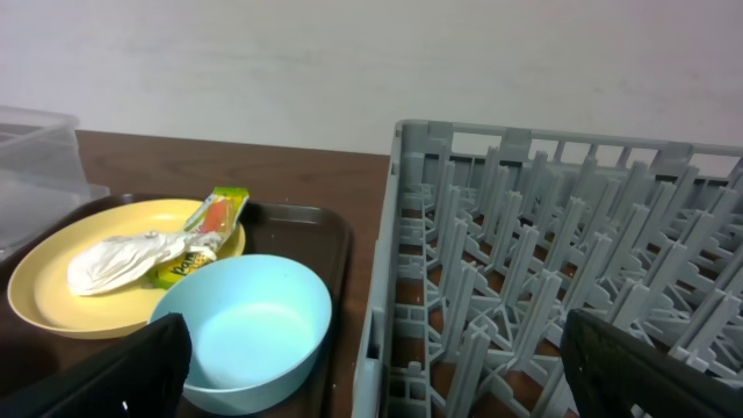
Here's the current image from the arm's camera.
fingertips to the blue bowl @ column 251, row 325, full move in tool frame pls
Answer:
left by 0.09 meters, then down by 0.13 meters, then forward by 0.15 meters
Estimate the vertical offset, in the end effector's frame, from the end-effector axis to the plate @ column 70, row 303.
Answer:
down by 0.13 meters
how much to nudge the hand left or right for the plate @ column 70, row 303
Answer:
left by 0.24 meters
